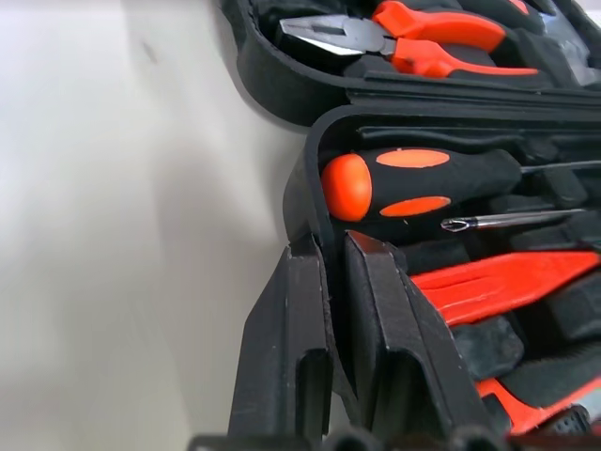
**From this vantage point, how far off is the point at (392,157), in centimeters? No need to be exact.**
Approx. 11 cm.

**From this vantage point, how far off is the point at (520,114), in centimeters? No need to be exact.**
Approx. 13 cm.

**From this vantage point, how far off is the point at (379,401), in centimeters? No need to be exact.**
Approx. 6 cm.

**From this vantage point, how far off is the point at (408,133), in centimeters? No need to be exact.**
Approx. 12 cm.

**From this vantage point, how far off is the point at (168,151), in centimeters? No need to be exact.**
Approx. 12 cm.

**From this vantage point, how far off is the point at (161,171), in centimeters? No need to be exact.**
Approx. 12 cm.

